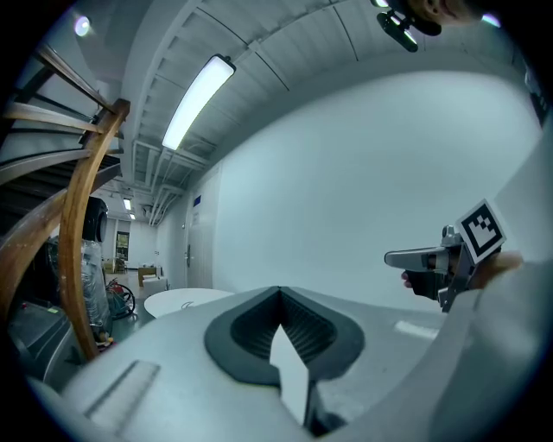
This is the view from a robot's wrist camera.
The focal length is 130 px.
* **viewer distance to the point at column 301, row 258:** 65.1 cm
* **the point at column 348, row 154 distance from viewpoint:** 56.6 cm
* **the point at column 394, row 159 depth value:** 43.4 cm
